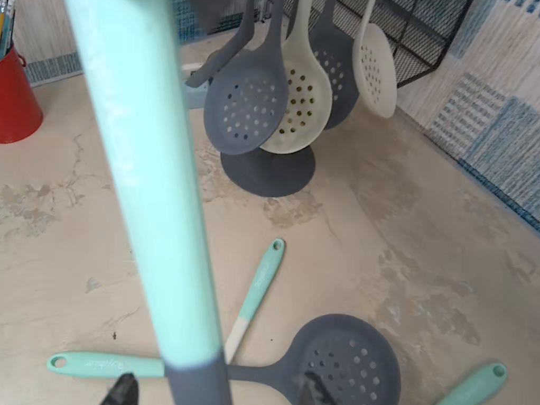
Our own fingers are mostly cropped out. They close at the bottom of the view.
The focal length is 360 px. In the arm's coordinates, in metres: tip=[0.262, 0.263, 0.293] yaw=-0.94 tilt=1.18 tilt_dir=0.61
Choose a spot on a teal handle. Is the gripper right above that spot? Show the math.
Teal handle: pixel (486, 380)
Where the gripper would land: (220, 401)
Error right in the image ≈ 0.284 m
Error up in the image ≈ 0.085 m
Image right, in the arm's axes = (cos(yaw), sin(yaw)) = (cos(-0.94), sin(-0.94)) = (0.590, -0.808)
Image up, in the arm's axes = (-sin(yaw), cos(yaw)) = (0.808, 0.590)
Move = error right · image right + error up · image up = 0.284 · (0.590, -0.808) + 0.085 · (0.808, 0.590) = (0.236, -0.179) m
Target = tip + move = (0.262, 0.263) + (0.236, -0.179) = (0.498, 0.084) m
Length of the move = √(0.236² + (-0.179)²) = 0.296 m
Lined up (within 0.02 m)? 0.296 ≥ 0.02, so no
